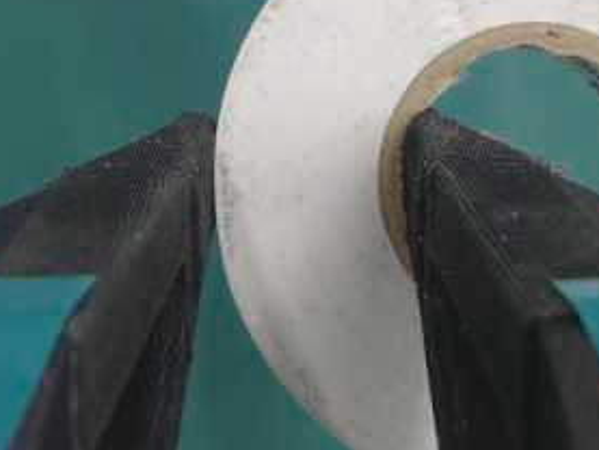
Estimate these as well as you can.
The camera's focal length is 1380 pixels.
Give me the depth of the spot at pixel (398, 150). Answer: 15.8 centimetres
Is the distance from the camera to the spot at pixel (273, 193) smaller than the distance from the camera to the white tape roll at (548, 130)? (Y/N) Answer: Y
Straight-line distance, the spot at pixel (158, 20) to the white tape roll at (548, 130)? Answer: 7.2 centimetres
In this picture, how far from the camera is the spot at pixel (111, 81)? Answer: 24.6 centimetres
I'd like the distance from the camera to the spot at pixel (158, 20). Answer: 24.6 centimetres
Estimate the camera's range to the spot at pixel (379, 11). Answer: 15.6 centimetres
